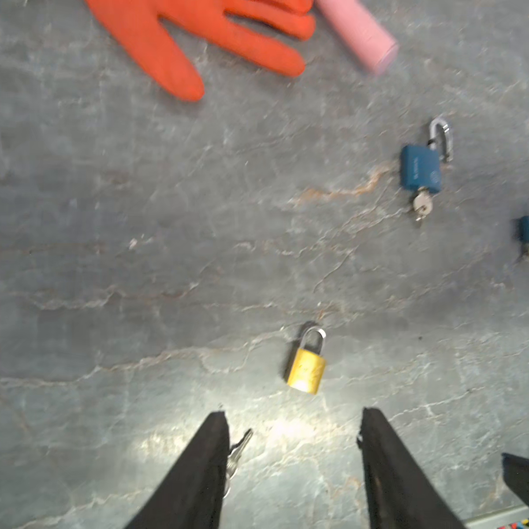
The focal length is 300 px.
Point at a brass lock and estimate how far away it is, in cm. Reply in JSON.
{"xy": [308, 364], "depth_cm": 20.8}
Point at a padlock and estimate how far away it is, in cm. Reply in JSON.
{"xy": [420, 158], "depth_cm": 26.0}
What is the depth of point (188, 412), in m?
0.188
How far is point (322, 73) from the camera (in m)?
0.249
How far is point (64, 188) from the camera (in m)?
0.176
